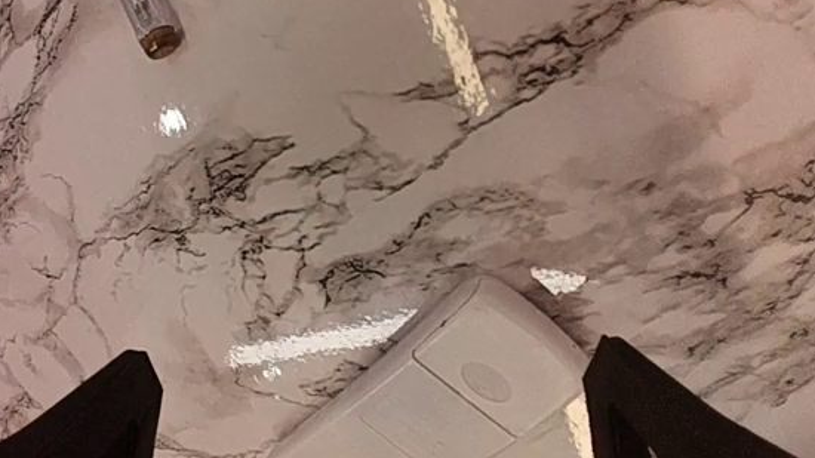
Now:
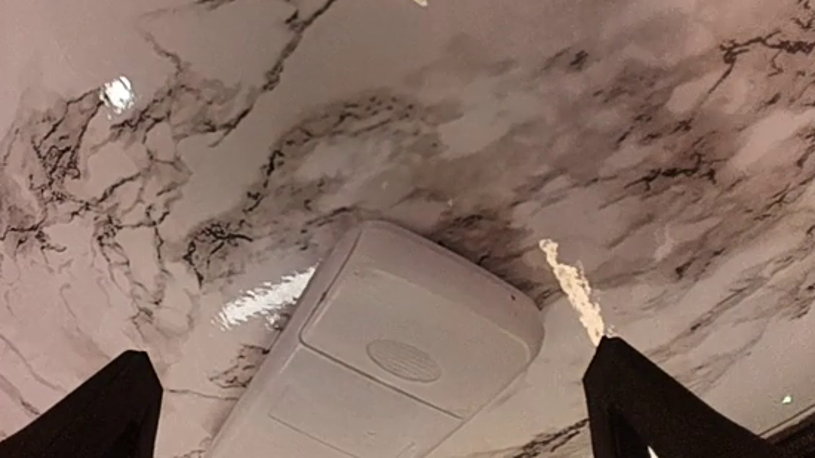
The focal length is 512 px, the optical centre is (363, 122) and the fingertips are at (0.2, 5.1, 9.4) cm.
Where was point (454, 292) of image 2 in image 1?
[537, 333]
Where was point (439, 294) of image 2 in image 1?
[527, 333]
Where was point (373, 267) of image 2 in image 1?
[489, 306]
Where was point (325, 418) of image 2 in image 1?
[405, 426]
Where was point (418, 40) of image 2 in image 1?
[546, 155]
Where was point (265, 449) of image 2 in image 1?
[340, 450]
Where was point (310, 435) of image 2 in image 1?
[386, 440]
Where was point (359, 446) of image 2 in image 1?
[425, 454]
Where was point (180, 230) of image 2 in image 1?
[324, 259]
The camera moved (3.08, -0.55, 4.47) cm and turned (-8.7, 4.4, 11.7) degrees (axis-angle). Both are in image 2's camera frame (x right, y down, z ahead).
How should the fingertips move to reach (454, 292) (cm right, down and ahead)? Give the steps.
Match in image 1: (537, 333)
Lens distortion: too large to triangulate
Estimated depth: about 10.2 cm
Right of the camera: about 1.9 cm
Down from the camera: about 3.6 cm
Offset = (right, down, depth) - fingertips = (1.9, 3.6, 10.2) - (0.2, 5.1, 9.4) = (1.7, -1.5, 0.8) cm
Between the fingers? maybe
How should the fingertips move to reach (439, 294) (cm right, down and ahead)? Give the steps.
Match in image 1: (527, 333)
Lens distortion: too large to triangulate
Estimated depth: about 10.2 cm
Right of the camera: about 1.6 cm
Down from the camera: about 3.6 cm
Offset = (right, down, depth) - fingertips = (1.6, 3.6, 10.2) - (0.2, 5.1, 9.4) = (1.4, -1.5, 0.8) cm
Between the fingers? maybe
